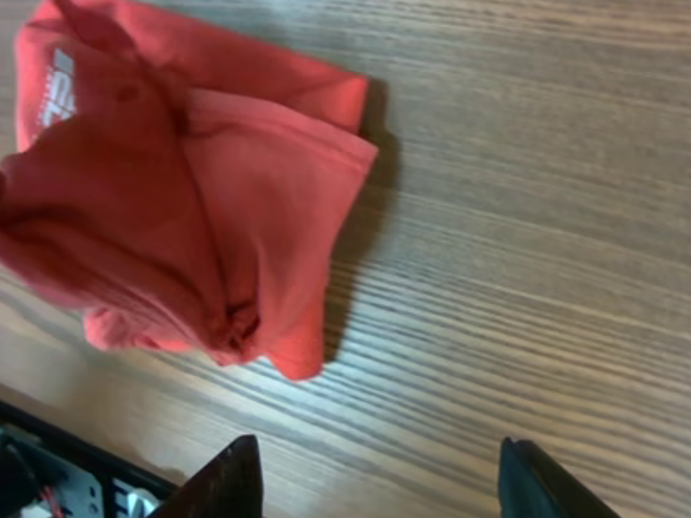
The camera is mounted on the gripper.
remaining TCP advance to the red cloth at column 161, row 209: 18.9 cm.
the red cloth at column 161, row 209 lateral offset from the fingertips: Left 11.9 cm.
